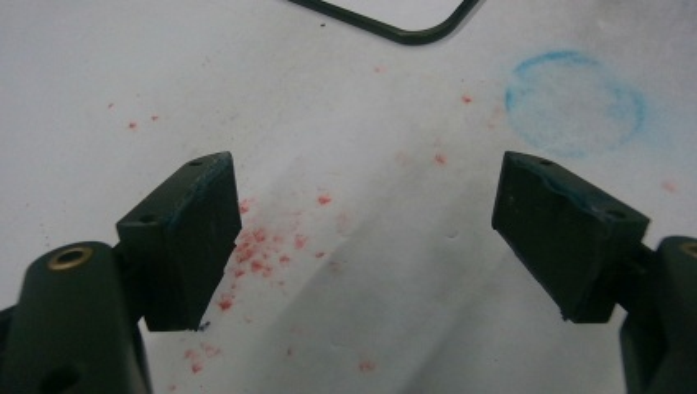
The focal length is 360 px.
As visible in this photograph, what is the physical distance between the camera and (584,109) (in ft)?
0.421

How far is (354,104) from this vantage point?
0.151 m

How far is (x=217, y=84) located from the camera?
0.173m

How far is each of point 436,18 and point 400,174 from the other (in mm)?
78

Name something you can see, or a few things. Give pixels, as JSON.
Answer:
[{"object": "smudged blue ring", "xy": [576, 102]}]

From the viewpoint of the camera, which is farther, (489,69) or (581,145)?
(489,69)

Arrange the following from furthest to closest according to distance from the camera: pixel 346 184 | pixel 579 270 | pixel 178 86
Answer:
pixel 178 86 > pixel 346 184 > pixel 579 270

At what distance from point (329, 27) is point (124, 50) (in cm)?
12.3

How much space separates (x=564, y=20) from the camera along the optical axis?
147mm

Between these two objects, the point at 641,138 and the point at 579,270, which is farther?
the point at 641,138

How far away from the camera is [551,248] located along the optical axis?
8.1 cm

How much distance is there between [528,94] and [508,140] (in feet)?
0.073

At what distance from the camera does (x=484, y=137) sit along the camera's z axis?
132 millimetres

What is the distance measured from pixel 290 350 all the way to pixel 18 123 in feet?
0.656

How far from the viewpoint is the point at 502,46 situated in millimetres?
148

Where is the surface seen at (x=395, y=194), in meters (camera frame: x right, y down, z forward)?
(0.017, -0.001, 0.129)

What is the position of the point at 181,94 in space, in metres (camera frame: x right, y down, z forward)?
(-0.083, -0.051, 0.176)

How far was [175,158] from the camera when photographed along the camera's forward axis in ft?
0.518
